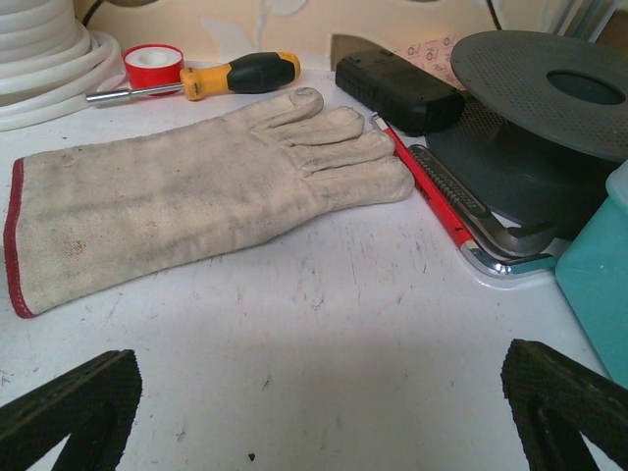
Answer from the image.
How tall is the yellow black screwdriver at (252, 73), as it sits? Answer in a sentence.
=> In this pose, the height of the yellow black screwdriver at (252, 73) is 2.7 centimeters.
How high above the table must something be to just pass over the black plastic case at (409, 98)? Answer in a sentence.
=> The top of the black plastic case at (409, 98) is 3.0 centimeters above the table.
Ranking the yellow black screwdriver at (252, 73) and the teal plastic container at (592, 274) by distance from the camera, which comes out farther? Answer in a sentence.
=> Of the two, the yellow black screwdriver at (252, 73) and the teal plastic container at (592, 274), the farther is the yellow black screwdriver.
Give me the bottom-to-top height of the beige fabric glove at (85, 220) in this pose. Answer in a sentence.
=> As it sits, the beige fabric glove at (85, 220) is 2.3 centimeters tall.
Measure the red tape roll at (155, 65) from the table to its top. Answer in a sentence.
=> As it sits, the red tape roll at (155, 65) is 2.2 centimeters tall.
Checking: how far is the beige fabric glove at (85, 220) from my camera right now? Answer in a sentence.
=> The beige fabric glove at (85, 220) sits 20.6 centimeters from the camera.
